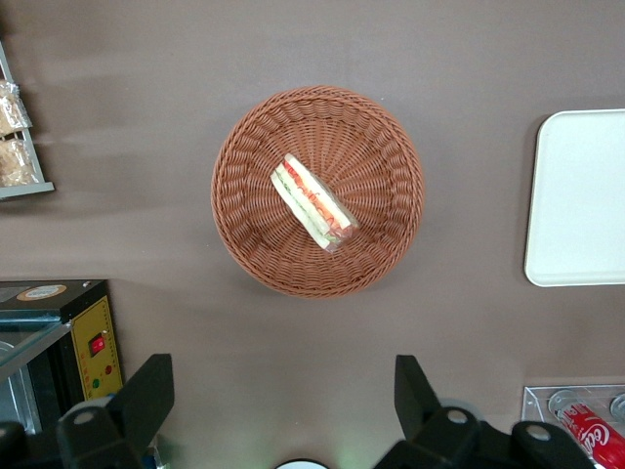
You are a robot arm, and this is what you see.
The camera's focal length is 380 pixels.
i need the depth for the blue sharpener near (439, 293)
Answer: I can't tell, because I don't see any blue sharpener.
Locate a yellow panel and estimate the distance from the camera (inches).
Answer: (89, 342), 22.0 in
Give an estimate of the distance between the cream tray near (581, 195) and pixel (520, 318).
Answer: 8.4 in
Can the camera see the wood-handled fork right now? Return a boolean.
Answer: false
Judging from the image, how far is the round reddish-brown wicker basket near (259, 147) from pixel (549, 196)?
Answer: 17.4 in
